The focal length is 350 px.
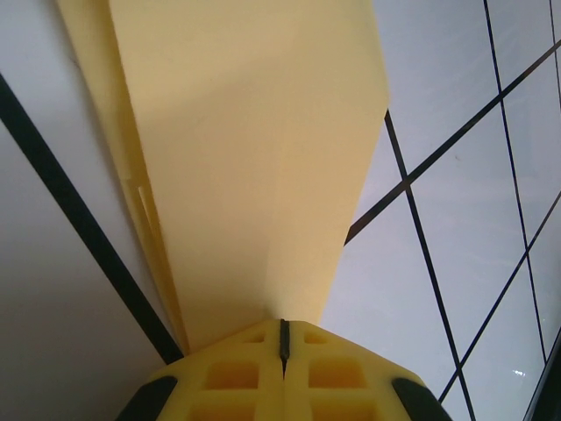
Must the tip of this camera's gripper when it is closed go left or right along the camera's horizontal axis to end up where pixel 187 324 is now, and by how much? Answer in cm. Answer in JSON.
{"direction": "left", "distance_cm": 2.2}

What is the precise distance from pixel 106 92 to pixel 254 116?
34 millimetres

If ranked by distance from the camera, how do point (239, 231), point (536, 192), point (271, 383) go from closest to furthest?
point (271, 383)
point (239, 231)
point (536, 192)

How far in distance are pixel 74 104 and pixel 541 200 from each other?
26.9 cm

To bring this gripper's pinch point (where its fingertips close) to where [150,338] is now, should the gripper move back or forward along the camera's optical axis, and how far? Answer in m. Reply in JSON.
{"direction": "back", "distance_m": 0.018}

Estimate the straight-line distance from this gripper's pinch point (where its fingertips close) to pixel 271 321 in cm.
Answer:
0.8

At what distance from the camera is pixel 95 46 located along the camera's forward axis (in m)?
0.07

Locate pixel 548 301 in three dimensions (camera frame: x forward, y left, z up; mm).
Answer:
(247, -194, -64)

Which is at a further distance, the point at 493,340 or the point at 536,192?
the point at 536,192

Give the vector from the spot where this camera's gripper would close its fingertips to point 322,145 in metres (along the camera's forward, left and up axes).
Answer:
(0.009, -0.011, 0.054)

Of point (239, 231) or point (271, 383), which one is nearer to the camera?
point (271, 383)

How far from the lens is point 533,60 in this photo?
0.687 feet

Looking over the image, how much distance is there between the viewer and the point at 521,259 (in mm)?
211

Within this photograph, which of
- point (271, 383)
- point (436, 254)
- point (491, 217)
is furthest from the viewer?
point (491, 217)

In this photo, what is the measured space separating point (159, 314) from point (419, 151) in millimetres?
112

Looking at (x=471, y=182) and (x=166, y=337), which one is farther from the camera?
(x=471, y=182)

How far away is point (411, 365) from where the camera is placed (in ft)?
0.46

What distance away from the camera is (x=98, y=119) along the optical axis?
0.07m

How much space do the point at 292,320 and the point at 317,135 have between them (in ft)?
0.17

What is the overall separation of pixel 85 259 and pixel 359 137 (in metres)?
0.09

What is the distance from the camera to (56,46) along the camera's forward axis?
6.3 cm

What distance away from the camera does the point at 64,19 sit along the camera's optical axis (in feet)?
0.21

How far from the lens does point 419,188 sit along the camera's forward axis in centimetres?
13.8

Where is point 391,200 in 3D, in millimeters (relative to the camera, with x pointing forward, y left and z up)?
(127, -41, 4)

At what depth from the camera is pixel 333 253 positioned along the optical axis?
0.354 ft

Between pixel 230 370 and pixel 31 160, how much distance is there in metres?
0.06

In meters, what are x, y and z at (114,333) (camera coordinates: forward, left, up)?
(0.071, 0.034, -0.025)
